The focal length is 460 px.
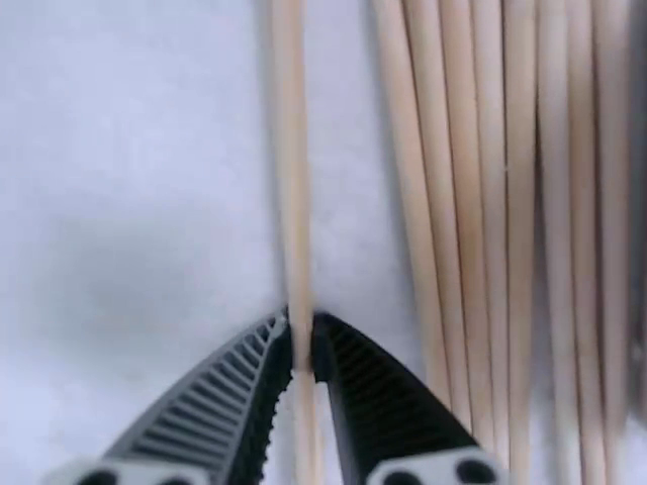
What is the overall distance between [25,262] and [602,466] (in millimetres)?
174

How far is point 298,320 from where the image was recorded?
0.381 ft

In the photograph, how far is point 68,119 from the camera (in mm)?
103

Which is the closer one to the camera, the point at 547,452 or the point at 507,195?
the point at 507,195

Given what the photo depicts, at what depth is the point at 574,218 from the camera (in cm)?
10.6

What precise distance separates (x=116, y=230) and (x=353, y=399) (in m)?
0.070

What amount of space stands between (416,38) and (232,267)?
69mm

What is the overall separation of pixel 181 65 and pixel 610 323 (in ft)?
0.397

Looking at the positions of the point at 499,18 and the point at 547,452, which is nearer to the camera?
the point at 499,18

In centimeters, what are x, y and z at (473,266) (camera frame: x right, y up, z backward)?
(3.6, -0.6, -11.1)

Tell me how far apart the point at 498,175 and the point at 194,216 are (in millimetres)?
72

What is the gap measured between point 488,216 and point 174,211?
0.246 feet

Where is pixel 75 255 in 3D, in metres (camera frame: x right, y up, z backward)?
(-0.064, -0.003, -0.117)

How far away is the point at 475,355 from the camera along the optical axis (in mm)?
119

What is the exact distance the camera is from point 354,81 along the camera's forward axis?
0.100m

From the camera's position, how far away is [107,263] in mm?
118

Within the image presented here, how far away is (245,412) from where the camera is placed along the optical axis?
9.1 cm

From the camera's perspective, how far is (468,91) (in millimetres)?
96

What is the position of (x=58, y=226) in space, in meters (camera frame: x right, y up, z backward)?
(-0.066, 0.004, -0.114)

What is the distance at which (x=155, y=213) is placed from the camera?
0.112 m

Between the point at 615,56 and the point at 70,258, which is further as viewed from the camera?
the point at 70,258
